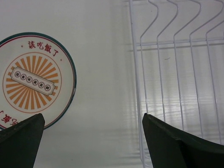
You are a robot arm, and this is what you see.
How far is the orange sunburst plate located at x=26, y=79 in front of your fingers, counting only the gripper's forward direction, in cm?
16.3 cm
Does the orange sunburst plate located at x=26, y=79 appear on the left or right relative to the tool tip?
left
